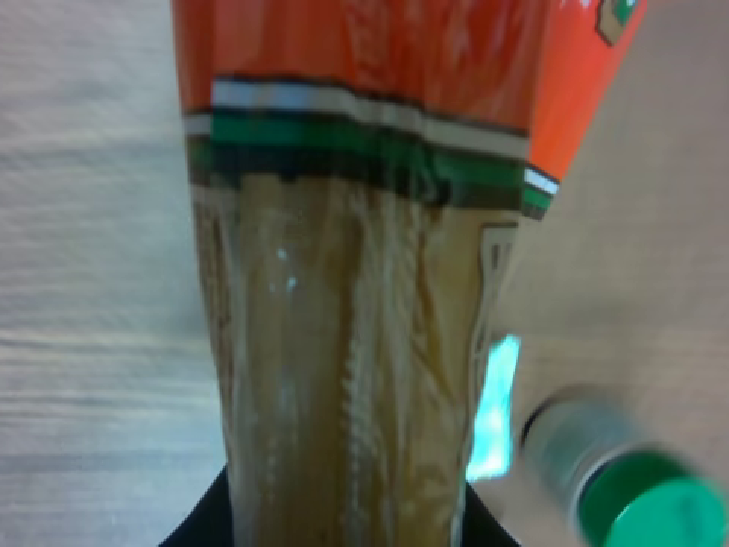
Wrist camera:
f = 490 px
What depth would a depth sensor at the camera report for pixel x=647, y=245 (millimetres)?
294 mm or so.
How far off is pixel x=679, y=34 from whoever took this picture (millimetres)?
264 mm, roughly.
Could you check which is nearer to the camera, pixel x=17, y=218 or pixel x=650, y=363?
The nearer one is pixel x=17, y=218.
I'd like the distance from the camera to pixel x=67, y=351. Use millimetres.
Somewhere near 248 mm.
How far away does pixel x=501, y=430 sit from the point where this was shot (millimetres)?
Somewhere near 272 mm.
